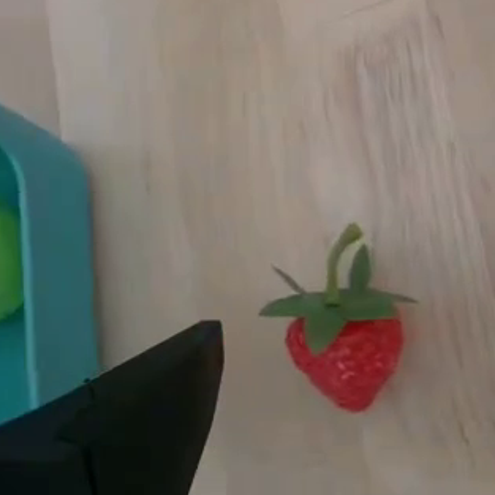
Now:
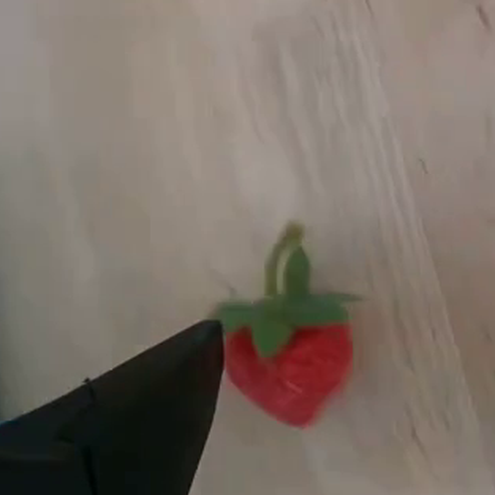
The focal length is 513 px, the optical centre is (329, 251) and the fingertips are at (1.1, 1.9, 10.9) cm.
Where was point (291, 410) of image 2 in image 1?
[346, 396]
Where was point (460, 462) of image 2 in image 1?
out of view
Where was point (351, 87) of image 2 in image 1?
[421, 107]
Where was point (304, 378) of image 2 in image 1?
[358, 368]
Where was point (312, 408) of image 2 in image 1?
[365, 396]
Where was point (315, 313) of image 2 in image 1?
[367, 309]
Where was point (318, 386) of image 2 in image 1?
[371, 376]
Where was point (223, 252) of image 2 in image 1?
[295, 251]
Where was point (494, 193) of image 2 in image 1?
out of view
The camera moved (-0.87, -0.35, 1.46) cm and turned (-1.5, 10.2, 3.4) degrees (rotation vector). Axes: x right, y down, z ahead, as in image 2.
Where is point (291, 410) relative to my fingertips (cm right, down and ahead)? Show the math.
Match in image 1: (346, 396)
Lens distortion: small
Corrected for the turn = (346, 396) rotated by (1.5, -10.2, -3.4) degrees = (263, 384)
Parallax in x = 263 − 291 = -28 px
Pixels from centre = 263 − 329 = -66 px
Depth = (focal length × move right − pixels from centre × move ahead) / parallax = (513 × (-0.87) − (-66) × 1.46) / (-28) = (-446.31 − (-96.36)) / (-28) = -349.95 / (-28) = 12.5 cm
Right of the camera = (x − centre x) × depth / focal length = (291 − 329) × 12.5 / 513 = -0.9 cm
Down from the camera = (y − centre y) × depth / focal length = (410 − 251) × 12.5 / 513 = 3.9 cm
Offset = (right, down, depth) − fingertips = (-0.9, 3.9, 12.5) − (1.1, 1.9, 10.9) = (-2.0, 2.0, 1.6) cm
Would the fingertips close on that exact spot? no
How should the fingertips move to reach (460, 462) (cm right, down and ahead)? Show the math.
Match in image 1: out of view, so can't triangulate
Depth by eye ≈ 13.4 cm
Right of the camera = (x − centre x) × depth / focal length = (460 − 329) × 13.4 / 513 = 3.4 cm
Down from the camera = (y − centre y) × depth / focal length = (462 − 251) × 13.4 / 513 = 5.5 cm
Offset = (right, down, depth) − fingertips = (3.4, 5.5, 13.4) − (1.1, 1.9, 10.9) = (2.3, 3.6, 2.5) cm
Would the fingertips close on that exact spot? no
